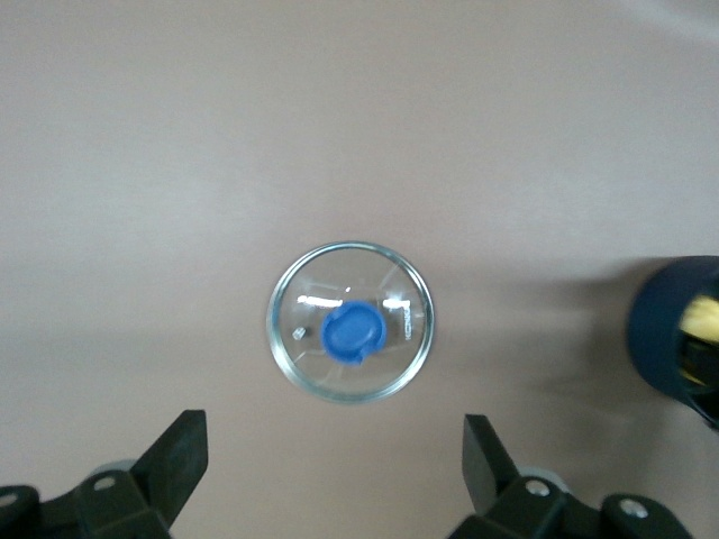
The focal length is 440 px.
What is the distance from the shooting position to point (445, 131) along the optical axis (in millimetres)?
449

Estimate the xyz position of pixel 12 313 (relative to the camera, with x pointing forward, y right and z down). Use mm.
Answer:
(451, -366, 41)

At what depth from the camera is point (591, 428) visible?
18.65 inches

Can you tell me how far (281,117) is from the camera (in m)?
0.444

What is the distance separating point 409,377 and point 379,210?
7.05 inches

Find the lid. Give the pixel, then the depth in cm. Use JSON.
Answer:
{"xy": [351, 338], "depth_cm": 40.0}

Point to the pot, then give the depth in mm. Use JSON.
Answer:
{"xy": [669, 338], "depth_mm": 403}

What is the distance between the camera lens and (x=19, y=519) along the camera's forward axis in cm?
9.5

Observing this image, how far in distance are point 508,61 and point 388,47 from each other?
4.92 inches

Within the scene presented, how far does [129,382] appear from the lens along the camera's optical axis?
1.504 feet

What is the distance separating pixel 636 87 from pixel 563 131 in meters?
0.090

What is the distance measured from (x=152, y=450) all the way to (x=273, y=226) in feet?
1.133

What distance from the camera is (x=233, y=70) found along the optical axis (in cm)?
44.0

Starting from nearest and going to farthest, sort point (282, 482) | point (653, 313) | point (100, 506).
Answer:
point (100, 506) < point (653, 313) < point (282, 482)

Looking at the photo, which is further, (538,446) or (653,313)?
(538,446)

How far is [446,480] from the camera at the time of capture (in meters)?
0.473

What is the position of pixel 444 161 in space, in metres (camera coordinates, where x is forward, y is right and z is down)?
(0.451, 0.084, -0.118)

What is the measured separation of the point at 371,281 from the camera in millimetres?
457

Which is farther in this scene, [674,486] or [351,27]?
[674,486]
